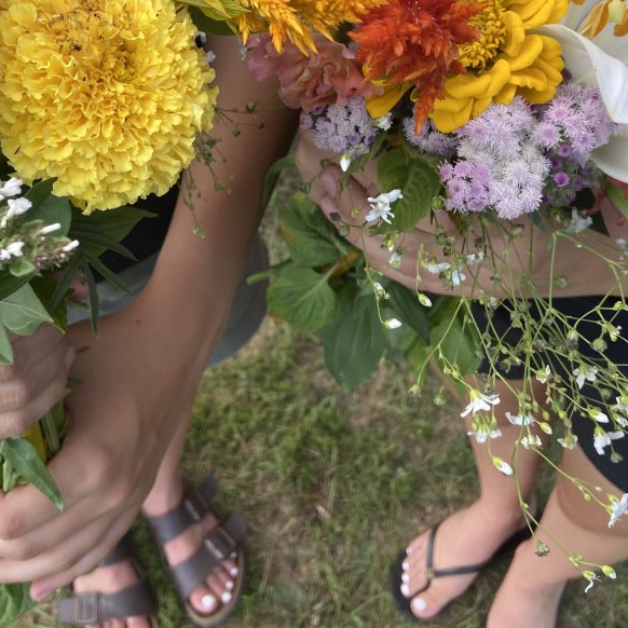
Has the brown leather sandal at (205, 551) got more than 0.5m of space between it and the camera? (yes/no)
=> yes
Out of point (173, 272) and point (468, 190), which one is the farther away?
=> point (173, 272)
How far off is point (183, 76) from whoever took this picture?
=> 0.555m
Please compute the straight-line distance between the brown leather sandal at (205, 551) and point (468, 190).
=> 0.755m
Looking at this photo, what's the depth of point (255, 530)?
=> 1.285m
